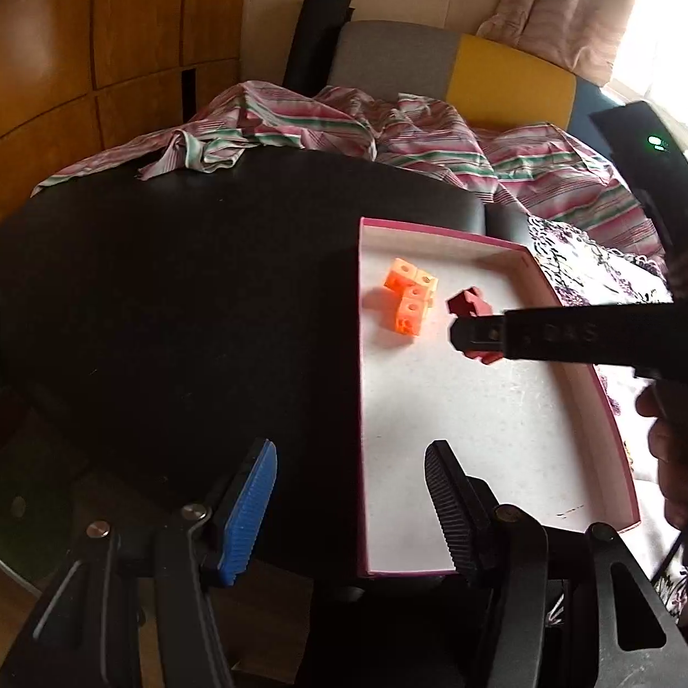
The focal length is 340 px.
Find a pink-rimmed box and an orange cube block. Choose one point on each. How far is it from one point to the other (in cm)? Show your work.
Pink-rimmed box: at (534, 429), depth ≈ 21.2 cm
Orange cube block: at (402, 272), depth ≈ 26.8 cm
Offset across the image ≈ 14.9 cm
Depth offset = 26.8 - 21.2 = 5.6 cm
Total distance = √(offset across the image² + depth offset²) = √(14.9² + 5.6²) = 15.9 cm
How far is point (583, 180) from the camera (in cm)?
55.3
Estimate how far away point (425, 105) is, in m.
0.695
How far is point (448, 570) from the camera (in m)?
0.143
